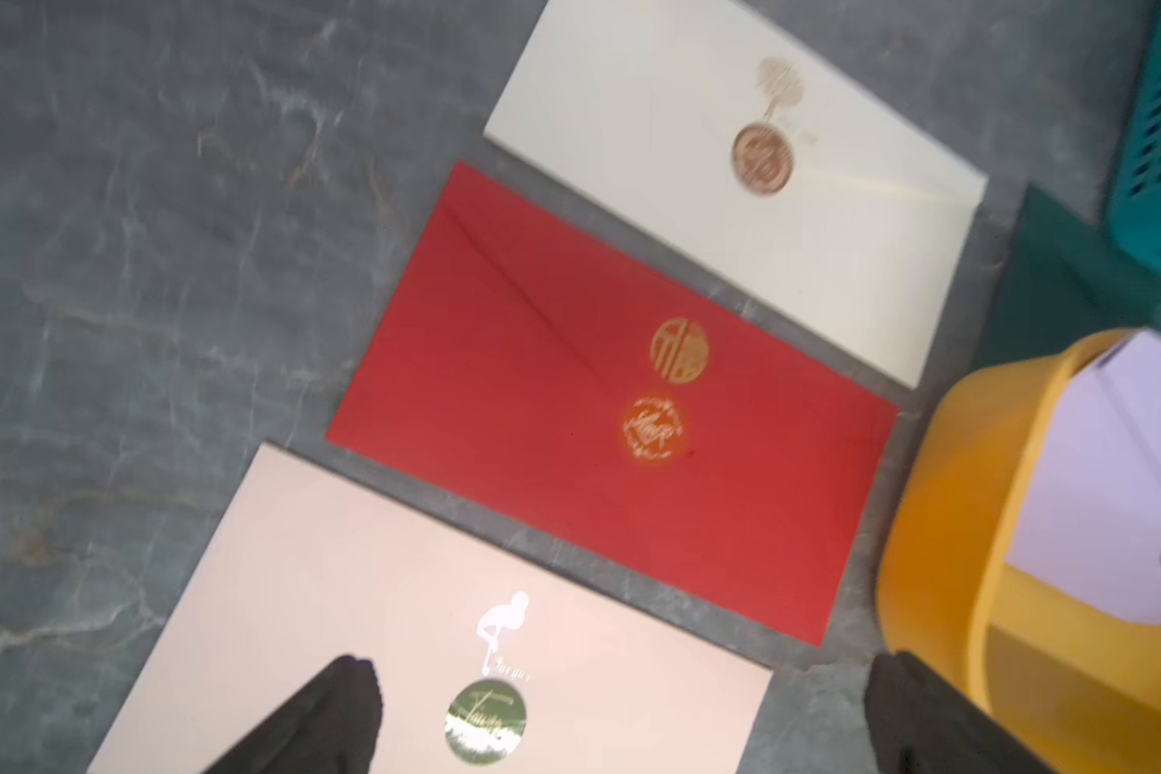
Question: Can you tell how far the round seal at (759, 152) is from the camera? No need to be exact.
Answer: 24cm

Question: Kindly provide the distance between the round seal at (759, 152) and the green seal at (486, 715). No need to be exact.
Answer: 25cm

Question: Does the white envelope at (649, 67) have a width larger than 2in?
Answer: yes

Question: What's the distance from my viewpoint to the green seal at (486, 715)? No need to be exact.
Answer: 20cm

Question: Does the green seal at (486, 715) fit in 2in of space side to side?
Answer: yes

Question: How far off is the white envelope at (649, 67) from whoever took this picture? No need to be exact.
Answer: 23cm

